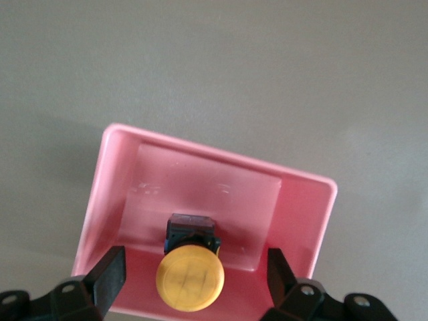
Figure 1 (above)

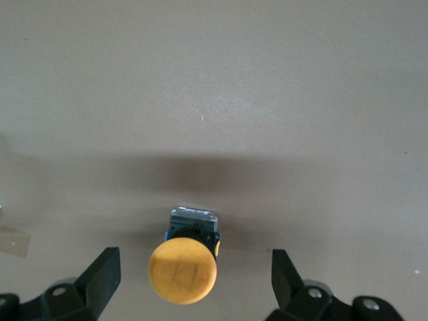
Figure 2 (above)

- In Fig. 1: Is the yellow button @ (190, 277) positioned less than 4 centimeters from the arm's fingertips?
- Yes
